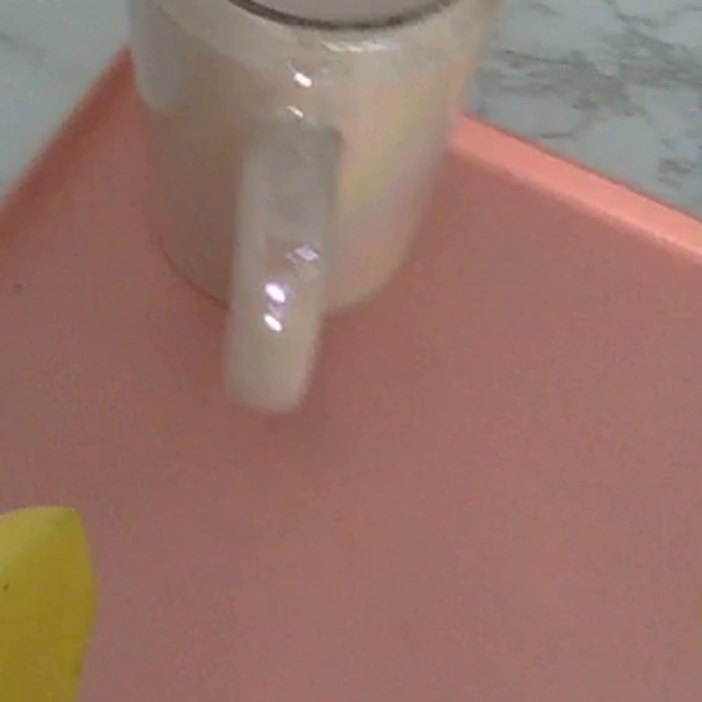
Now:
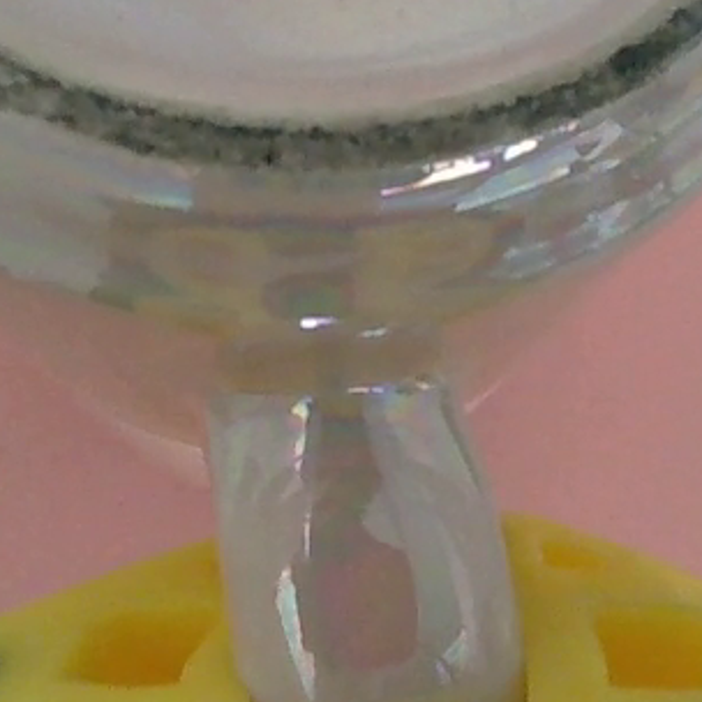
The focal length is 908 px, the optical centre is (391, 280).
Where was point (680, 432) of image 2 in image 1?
[604, 463]
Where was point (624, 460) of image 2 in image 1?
[558, 475]
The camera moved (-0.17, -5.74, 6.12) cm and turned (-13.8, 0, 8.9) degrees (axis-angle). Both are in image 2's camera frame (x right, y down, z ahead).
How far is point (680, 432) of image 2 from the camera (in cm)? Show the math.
Same point in image 1: (604, 463)
Lens distortion: small
Corrected for the turn = (604, 463) rotated by (13.8, 0, -8.9) degrees = (609, 208)
Shift in y = 208 − 432 = -224 px
Pixels from centre = 208 − 280 = -72 px
Depth = (focal length × move down − pixels from centre × move ahead) ÷ shift = (908 × (-5.74) − (-72) × 6.12) ÷ (-224) = (-5211.92 − (-440.64)) ÷ (-224) = -4771.28 ÷ (-224) = 21.3 cm
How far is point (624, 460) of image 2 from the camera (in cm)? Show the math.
Same point in image 1: (558, 475)
Lens distortion: small
Corrected for the turn = (558, 475) rotated by (13.8, 0, -8.9) degrees = (566, 227)
Shift in y = 227 − 460 = -233 px
Pixels from centre = 227 − 280 = -53 px
Depth = (focal length × move down − pixels from centre × move ahead) ÷ shift = (908 × (-5.74) − (-53) × 6.12) ÷ (-233) = (-5211.92 − (-324.36)) ÷ (-233) = -4887.56 ÷ (-233) = 21.0 cm
